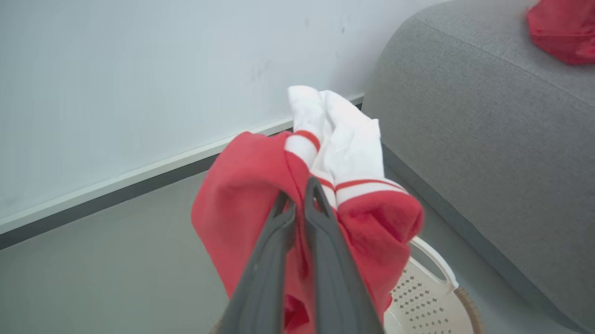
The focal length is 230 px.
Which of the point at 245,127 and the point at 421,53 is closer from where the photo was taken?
the point at 421,53

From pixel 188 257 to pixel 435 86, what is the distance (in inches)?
19.90

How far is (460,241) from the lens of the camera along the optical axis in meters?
0.449

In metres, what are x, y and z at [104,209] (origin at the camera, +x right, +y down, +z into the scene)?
(-0.396, 0.068, 0.444)

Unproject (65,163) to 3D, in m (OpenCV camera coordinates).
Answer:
(-0.396, -0.022, 0.361)

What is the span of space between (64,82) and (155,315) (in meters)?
0.369

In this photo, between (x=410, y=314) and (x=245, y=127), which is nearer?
(x=410, y=314)

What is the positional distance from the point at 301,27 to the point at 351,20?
0.395 feet

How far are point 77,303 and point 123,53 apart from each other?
40.2cm

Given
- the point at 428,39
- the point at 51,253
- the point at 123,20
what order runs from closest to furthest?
the point at 123,20
the point at 428,39
the point at 51,253

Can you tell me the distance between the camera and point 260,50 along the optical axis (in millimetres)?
402

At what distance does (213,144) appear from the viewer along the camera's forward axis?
0.484m

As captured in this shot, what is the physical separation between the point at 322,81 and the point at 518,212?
433 millimetres

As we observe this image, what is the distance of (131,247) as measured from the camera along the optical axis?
405mm

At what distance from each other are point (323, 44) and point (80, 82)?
419 millimetres

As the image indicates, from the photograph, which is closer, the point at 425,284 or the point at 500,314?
the point at 425,284

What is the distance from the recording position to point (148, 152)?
42.6 cm

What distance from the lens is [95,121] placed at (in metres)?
0.344

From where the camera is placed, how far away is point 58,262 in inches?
14.73

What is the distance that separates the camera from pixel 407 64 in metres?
0.366

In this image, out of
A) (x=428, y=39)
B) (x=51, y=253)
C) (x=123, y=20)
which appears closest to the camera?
(x=123, y=20)

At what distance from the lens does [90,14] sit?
0.850 ft

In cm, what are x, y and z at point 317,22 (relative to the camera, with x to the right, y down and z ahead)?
(3.6, -29.4, 41.9)
